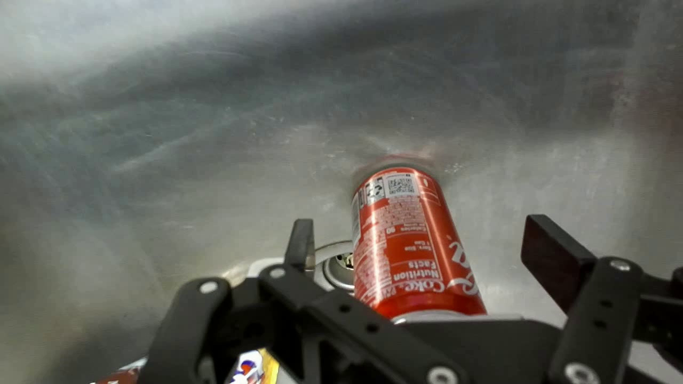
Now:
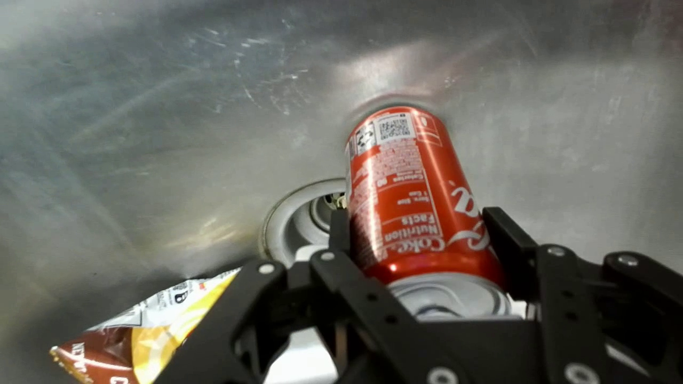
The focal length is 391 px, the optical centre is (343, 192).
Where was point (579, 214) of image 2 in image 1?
hidden
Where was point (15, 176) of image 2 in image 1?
[78, 224]
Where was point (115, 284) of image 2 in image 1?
[142, 324]
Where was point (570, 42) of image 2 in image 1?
[546, 128]
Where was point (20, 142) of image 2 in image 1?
[88, 195]
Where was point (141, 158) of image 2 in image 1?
[186, 211]
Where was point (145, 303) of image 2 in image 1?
hidden
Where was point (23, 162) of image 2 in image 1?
[87, 212]
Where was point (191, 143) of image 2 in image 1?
[230, 199]
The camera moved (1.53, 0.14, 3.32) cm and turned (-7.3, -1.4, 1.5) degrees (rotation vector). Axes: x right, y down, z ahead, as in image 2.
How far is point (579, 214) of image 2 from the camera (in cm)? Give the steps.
In image 1: hidden, so can't triangulate
Depth ≈ 23.2 cm
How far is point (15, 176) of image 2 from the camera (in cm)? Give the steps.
In image 1: (78, 224)
Lens distortion: small
Corrected for the turn = (78, 224) rotated by (7.3, 1.4, -1.5) degrees = (93, 181)
Parallax in x = 93 - 15 = 78 px
Pixels from centre = 93 - 343 = -250 px
Depth = (focal length × move right - pixels from centre × move ahead) / parallax = (391 × 1.53 - (-250) × 3.32) / 78 = (598.23 - (-830)) / 78 = 1428.23 / 78 = 18.3 cm
